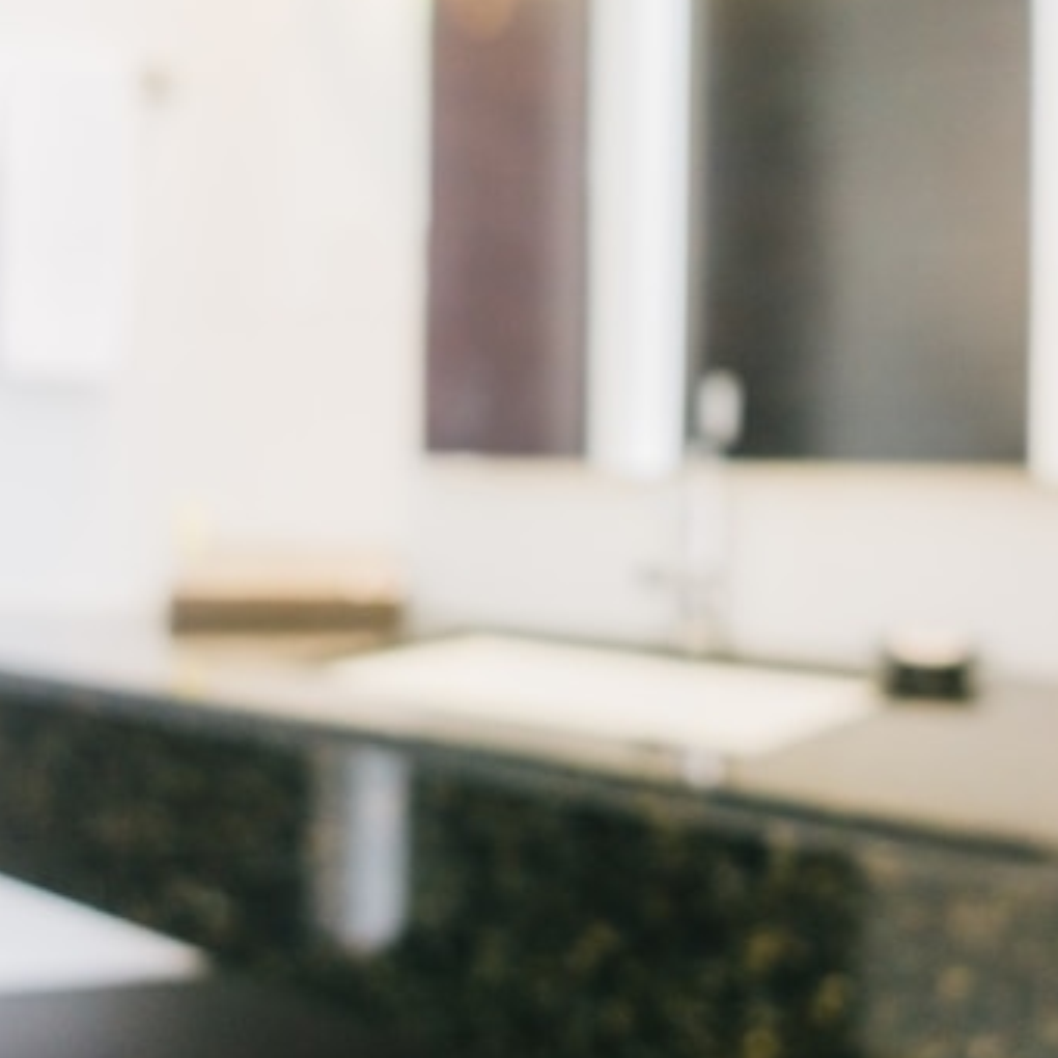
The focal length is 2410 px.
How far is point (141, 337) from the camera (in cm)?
269.0
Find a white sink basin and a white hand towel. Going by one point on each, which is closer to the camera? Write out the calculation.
White sink basin: pixel (611, 695), depth ≈ 228.5 cm
White hand towel: pixel (66, 216), depth ≈ 261.0 cm
Depths: 228.5 < 261.0
Closer to the camera: white sink basin
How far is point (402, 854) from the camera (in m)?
1.87
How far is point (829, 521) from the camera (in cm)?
236.2
